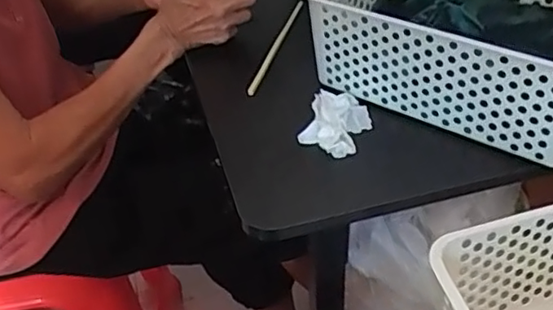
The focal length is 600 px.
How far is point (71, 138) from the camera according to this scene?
68.0cm

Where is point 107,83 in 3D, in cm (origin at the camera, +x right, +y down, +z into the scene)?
(-20.1, -8.6, 71.2)

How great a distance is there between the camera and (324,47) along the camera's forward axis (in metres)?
0.655

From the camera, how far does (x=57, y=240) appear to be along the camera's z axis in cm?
80.8

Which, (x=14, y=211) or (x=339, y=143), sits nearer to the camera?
(x=339, y=143)

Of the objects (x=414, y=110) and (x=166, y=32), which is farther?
(x=166, y=32)

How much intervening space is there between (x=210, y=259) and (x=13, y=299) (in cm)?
30.6

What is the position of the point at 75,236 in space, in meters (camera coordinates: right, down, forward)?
(-0.286, 0.116, 0.853)

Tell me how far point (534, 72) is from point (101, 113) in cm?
45.8

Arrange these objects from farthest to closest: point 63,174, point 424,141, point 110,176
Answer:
point 110,176 > point 63,174 > point 424,141

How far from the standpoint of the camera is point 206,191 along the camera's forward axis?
88.5cm

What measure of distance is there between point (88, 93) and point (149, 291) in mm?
856

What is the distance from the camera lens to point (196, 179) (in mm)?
887

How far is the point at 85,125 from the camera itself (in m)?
0.684

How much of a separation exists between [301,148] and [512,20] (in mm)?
250

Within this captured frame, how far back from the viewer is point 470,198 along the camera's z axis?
1.902 feet

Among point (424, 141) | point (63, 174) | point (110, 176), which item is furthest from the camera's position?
point (110, 176)

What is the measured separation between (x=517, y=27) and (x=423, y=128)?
13.7cm

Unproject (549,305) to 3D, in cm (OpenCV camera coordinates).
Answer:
(25.1, 13.8, 56.0)

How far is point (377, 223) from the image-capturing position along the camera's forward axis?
595mm

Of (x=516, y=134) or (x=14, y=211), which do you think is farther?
(x=14, y=211)

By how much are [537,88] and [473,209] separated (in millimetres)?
135

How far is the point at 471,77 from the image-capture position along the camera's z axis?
0.558 meters
